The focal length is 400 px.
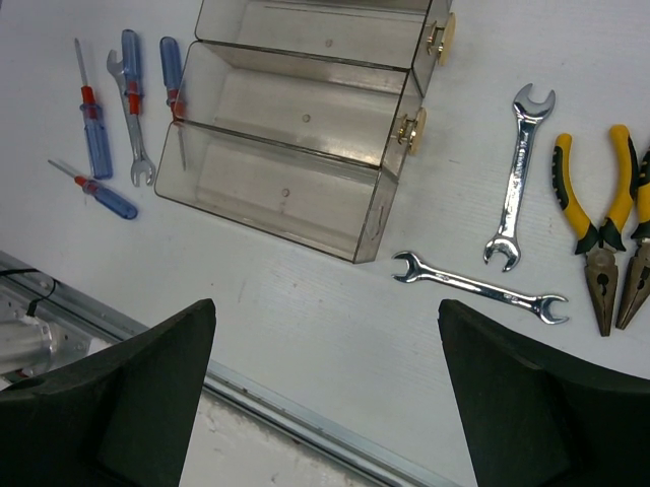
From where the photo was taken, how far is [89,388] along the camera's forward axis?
0.073 meters

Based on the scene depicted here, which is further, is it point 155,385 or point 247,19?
point 247,19

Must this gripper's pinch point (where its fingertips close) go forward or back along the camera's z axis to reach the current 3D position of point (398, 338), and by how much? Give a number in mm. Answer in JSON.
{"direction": "forward", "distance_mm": 217}

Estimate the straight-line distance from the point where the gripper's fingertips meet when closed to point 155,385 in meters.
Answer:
0.066

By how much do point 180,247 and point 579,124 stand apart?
0.410 m

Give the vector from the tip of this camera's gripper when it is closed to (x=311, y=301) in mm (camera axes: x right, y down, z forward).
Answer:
(-17, 32, 249)

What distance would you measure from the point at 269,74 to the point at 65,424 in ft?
1.351

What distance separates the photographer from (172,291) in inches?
18.18

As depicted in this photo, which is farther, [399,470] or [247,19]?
[247,19]

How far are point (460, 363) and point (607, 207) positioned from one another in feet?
0.864

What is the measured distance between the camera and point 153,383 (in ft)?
0.320

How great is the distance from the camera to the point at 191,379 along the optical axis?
124 mm

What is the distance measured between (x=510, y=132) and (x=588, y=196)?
80 mm

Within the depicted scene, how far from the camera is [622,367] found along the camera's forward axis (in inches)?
11.94

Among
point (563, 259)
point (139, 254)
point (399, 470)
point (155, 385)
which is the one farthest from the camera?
point (139, 254)

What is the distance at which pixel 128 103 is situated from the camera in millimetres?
483

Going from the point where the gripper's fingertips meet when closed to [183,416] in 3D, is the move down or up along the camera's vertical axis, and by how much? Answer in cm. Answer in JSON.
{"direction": "down", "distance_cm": 2.7}

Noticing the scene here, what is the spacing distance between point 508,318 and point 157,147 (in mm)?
421

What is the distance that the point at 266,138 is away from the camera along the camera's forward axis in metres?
0.392

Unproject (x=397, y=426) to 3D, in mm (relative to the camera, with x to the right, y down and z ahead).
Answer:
(62, 166, 365)

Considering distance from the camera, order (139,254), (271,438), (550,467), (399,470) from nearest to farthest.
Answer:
(550,467)
(399,470)
(271,438)
(139,254)

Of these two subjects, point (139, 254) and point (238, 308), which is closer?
point (238, 308)

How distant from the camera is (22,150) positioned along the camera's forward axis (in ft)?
1.847

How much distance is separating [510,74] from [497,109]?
0.030m

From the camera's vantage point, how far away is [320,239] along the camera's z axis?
0.395 metres

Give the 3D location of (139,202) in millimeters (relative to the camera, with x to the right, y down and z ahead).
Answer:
(-231, -53, 481)

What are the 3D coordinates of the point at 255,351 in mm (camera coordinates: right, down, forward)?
(-78, 111, 420)
